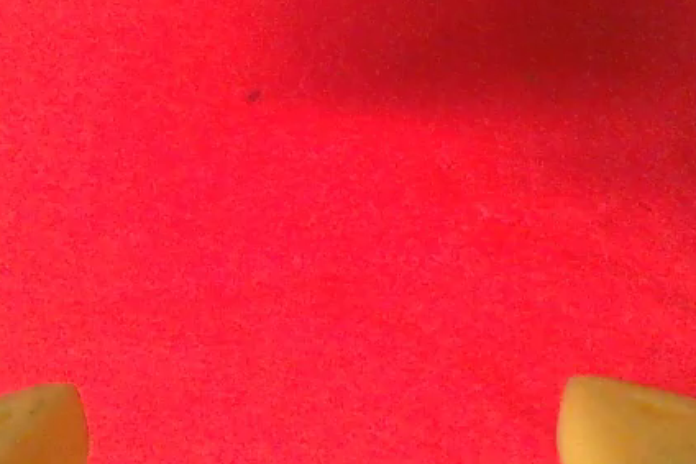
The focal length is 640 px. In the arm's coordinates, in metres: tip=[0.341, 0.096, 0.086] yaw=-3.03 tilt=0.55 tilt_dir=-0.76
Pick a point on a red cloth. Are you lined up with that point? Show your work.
Red cloth: pixel (307, 117)
Where the gripper would land: (425, 299)
Error right in the image ≈ -0.030 m
Error up in the image ≈ 0.047 m
Image right, in the arm's axes = (cos(yaw), sin(yaw)) = (cos(-3.03), sin(-3.03)) = (-0.994, -0.111)
Image up, in the arm's axes = (-sin(yaw), cos(yaw)) = (0.111, -0.994)
Move = error right × image right + error up × image up = -0.030 × (-0.994, -0.111) + 0.047 × (0.111, -0.994) = (0.035, -0.043) m
Target = tip + move = (0.341, 0.096) + (0.035, -0.043) = (0.376, 0.053) m
Length of the move = √(0.035² + (-0.043)²) = 0.055 m
Lined up (within 0.02 m)? 0.055 ≥ 0.02, so no
